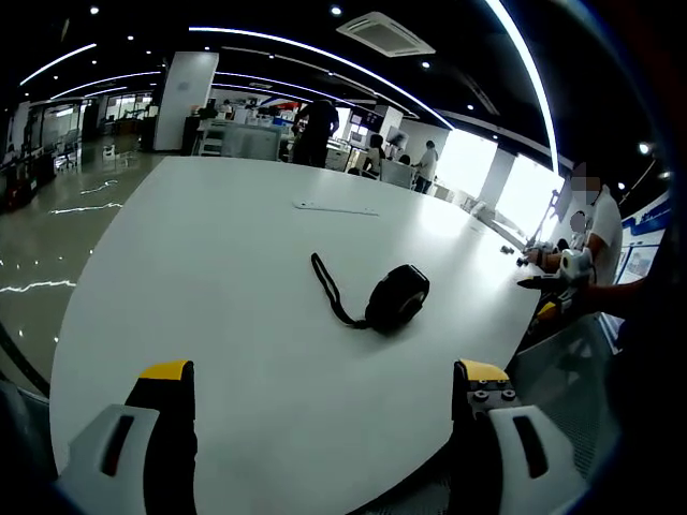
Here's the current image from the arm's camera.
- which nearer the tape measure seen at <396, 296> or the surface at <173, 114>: the tape measure seen at <396, 296>
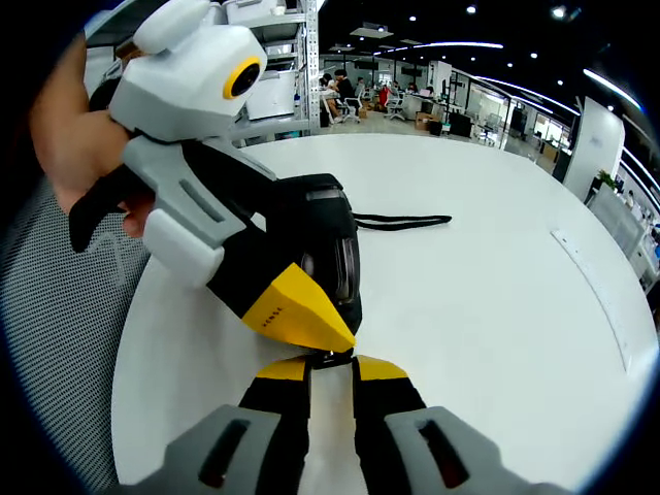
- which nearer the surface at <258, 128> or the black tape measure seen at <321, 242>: the black tape measure seen at <321, 242>
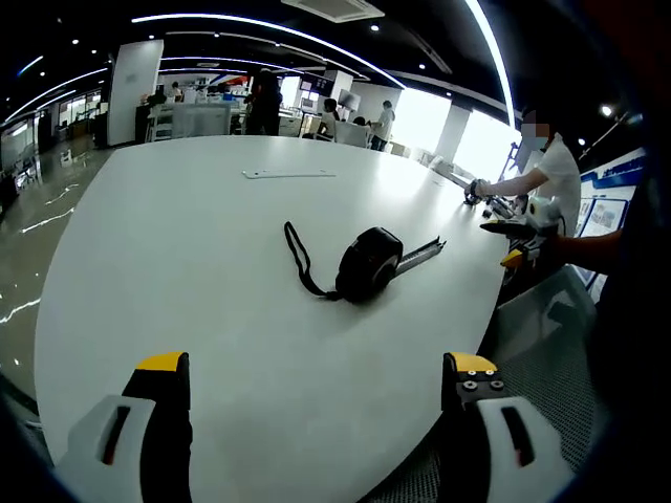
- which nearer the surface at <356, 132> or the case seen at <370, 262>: the case seen at <370, 262>
